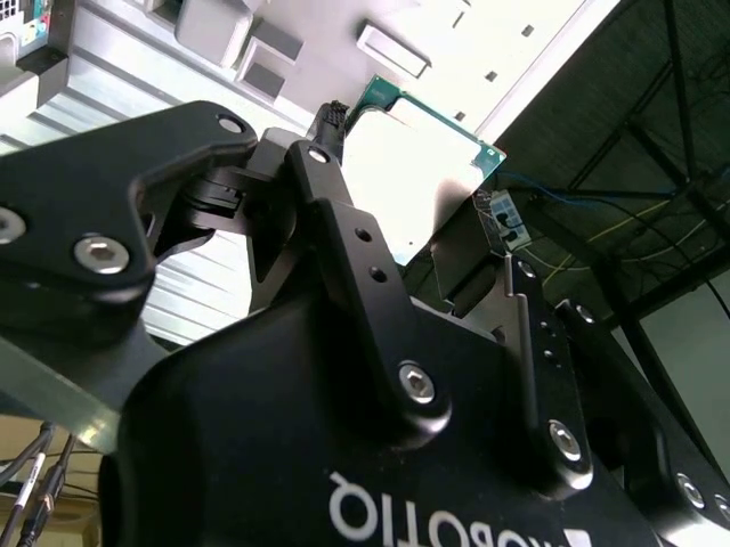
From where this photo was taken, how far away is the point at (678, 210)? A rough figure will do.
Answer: I'd estimate 56 in.
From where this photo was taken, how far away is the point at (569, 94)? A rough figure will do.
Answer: I'd estimate 45 in.
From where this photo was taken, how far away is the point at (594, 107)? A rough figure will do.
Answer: I'd estimate 46 in.
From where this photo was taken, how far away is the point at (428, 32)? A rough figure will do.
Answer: I'd estimate 13 in.
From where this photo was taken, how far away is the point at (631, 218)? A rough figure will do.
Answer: I'd estimate 56 in.
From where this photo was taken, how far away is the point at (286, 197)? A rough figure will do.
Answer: I'd estimate 4 in.
